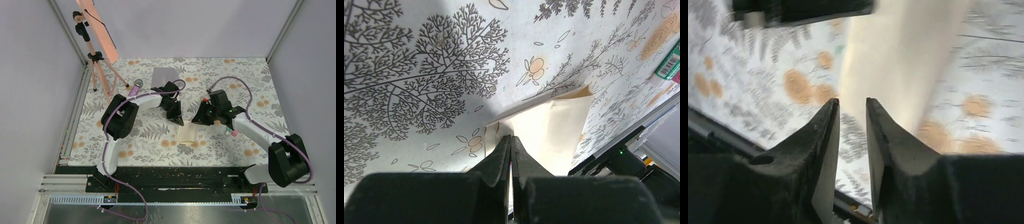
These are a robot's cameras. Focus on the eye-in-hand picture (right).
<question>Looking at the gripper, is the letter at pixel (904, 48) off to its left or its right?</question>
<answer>It's right for the letter at pixel (904, 48).</answer>
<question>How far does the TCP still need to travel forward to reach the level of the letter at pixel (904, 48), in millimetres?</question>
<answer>Roughly 77 mm ahead of the tips.</answer>
